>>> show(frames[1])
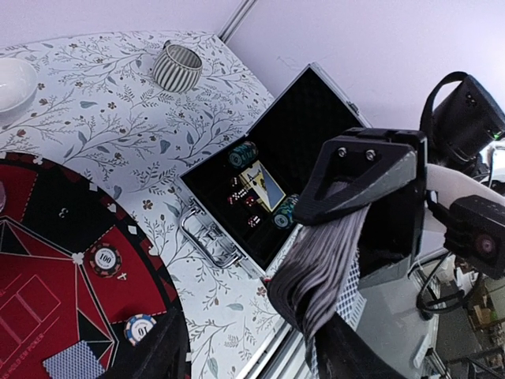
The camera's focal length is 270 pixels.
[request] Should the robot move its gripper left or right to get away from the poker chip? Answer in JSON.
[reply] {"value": "right"}
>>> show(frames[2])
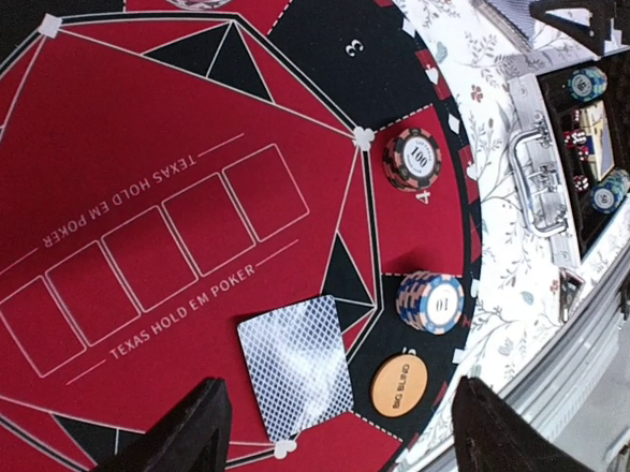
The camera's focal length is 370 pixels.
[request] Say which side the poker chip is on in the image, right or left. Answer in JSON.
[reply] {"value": "right"}
